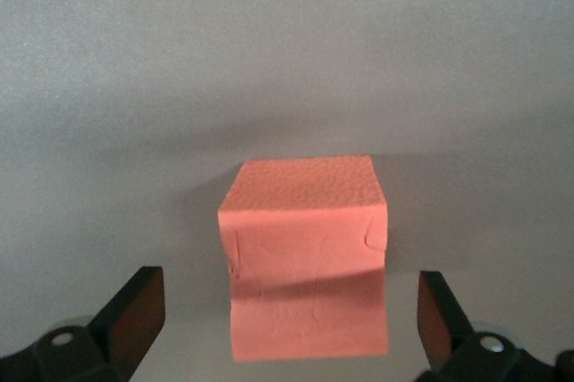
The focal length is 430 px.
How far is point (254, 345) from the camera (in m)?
0.16
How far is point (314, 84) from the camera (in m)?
0.20
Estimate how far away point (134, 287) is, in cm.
13.2
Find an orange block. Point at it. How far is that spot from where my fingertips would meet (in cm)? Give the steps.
Where the fingertips would meet: pixel (291, 294), depth: about 16.4 cm
Orange block: pixel (301, 221), depth: about 14.8 cm
Ahead = object depth - fingertip depth = 14.8 - 16.4 = -1.6 cm
Right of the fingertips: about 0.4 cm
Down from the fingertips: about -3.2 cm
Total distance = sqrt(ahead^2 + right^2 + down^2) = sqrt((-1.6)^2 + 0.4^2 + (-3.2)^2) = 3.6 cm
